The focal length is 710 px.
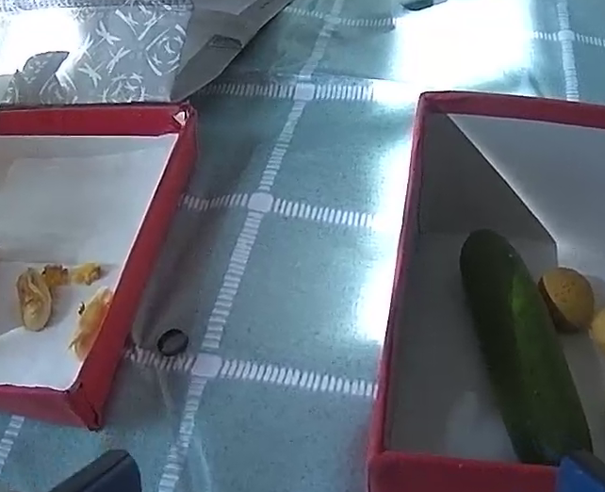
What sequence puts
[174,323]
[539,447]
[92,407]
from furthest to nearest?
[174,323]
[92,407]
[539,447]

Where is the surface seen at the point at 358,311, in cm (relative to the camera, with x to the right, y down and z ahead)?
(2.7, 3.2, 34.3)

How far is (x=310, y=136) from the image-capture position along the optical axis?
0.431 m

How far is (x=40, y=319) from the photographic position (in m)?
0.343

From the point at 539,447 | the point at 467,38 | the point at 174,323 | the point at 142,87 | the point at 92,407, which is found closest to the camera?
the point at 539,447

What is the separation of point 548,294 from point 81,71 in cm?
31.5

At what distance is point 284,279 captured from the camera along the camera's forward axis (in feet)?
1.178

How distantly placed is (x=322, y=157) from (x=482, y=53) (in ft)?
0.516

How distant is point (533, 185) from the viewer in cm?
33.4

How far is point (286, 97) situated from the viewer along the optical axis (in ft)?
1.508

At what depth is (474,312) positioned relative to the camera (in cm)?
31.0

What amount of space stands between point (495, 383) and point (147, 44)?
11.35 inches

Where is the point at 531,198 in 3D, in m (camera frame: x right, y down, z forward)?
(0.114, -0.025, 0.341)

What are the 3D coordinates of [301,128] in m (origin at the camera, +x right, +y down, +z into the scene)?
(-0.001, -0.074, 0.437)

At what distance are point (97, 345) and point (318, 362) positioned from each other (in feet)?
0.337

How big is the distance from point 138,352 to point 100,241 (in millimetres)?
77

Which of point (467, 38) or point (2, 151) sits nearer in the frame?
point (2, 151)

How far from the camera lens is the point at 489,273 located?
309 mm

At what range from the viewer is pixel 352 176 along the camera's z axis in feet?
1.329

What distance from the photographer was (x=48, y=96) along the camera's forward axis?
441 mm

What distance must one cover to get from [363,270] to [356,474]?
11.1 cm

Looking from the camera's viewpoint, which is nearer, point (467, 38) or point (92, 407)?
point (92, 407)

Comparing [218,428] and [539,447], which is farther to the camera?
[218,428]
